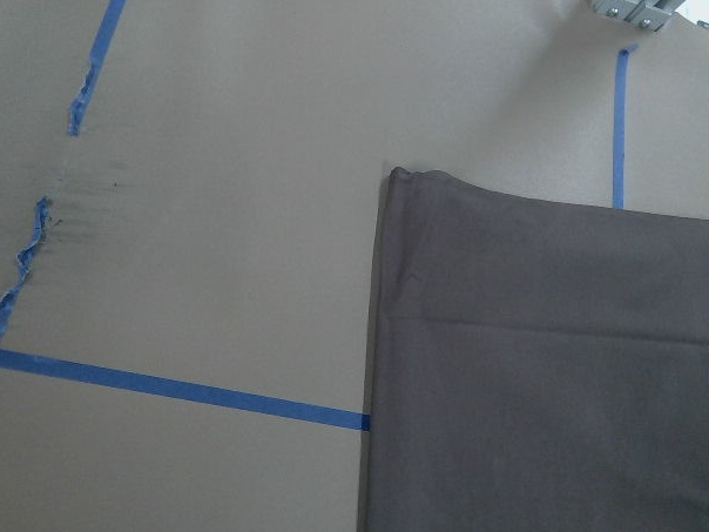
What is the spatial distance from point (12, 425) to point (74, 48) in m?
0.246

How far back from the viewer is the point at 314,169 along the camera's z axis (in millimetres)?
383

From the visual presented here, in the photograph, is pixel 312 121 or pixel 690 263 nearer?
pixel 312 121

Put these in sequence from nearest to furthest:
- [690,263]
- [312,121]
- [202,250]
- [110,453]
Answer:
[110,453] → [202,250] → [312,121] → [690,263]

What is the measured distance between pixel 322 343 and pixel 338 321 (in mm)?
18

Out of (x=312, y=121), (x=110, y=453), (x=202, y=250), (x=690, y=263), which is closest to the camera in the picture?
(x=110, y=453)

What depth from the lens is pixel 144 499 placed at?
1.008ft

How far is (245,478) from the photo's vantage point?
1.051 feet

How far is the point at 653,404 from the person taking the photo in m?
0.384

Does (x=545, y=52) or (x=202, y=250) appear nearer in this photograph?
(x=202, y=250)

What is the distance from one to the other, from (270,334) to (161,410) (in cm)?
7.7

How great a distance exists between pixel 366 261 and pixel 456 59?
0.187 meters

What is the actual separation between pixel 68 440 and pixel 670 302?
16.53 inches

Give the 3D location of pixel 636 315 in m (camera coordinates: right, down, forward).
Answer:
(0.209, 0.037, 0.402)

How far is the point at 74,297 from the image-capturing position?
0.330 meters

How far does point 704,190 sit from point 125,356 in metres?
0.460

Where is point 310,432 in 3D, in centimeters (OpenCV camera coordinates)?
(-2.7, 10.2, 33.4)

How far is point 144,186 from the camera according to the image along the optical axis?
356 mm

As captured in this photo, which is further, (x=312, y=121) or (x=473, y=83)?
(x=473, y=83)

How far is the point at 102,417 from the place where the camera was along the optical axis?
31.5cm

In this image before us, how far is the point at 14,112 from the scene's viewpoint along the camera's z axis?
0.353 m

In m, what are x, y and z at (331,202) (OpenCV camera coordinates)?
(-0.016, -0.044, 0.379)

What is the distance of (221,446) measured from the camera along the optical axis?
1.057 ft
